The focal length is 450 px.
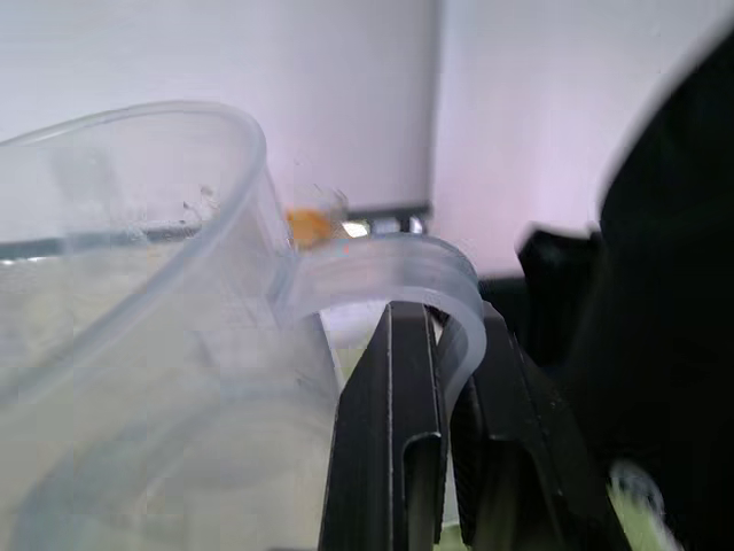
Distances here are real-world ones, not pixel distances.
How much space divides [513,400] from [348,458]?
25mm

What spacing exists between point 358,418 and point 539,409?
0.086ft

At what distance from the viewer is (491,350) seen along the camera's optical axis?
0.236 ft

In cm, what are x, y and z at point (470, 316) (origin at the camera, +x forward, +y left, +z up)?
(7.5, -1.8, -0.7)

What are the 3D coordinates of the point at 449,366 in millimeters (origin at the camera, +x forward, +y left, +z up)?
(72, -14, -15)

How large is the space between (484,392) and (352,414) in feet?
0.064

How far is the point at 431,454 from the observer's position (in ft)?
0.201

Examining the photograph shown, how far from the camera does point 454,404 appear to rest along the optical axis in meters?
0.072

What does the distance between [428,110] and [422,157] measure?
0.284 ft

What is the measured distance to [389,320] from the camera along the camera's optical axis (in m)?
0.075

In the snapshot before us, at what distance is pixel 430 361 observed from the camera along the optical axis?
0.070 meters

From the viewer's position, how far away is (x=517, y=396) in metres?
0.066

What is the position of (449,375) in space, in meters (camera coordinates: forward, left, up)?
(0.072, -0.014, -0.016)

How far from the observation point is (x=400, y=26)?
2.624 ft

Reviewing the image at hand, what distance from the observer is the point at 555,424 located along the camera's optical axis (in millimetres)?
64

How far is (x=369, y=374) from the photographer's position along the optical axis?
0.225 ft
